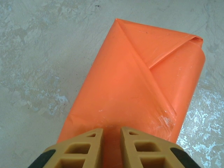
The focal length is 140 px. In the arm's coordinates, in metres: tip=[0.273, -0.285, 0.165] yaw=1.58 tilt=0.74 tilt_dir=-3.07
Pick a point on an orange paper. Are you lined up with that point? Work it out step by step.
Orange paper: pixel (140, 80)
Spot straight below the gripper: (111, 132)
Error right in the picture ≈ 0.020 m
Error up in the picture ≈ 0.036 m
Picture right, in the arm's axes = (cos(yaw), sin(yaw)) = (cos(1.58), sin(1.58)) = (-0.009, 1.000)
Picture up, in the arm's axes = (-sin(yaw), cos(yaw)) = (-1.000, -0.009)
Move = error right * picture right + error up * picture up = 0.020 * (-0.009, 1.000) + 0.036 * (-1.000, -0.009) = (-0.036, 0.020) m
New position = tip + move = (0.273, -0.285) + (-0.036, 0.020) = (0.237, -0.265) m
Length of the move = sqrt((-0.036)^2 + 0.020^2) = 0.041 m
Lined up (within 0.02 m)? 0.041 >= 0.02, so no
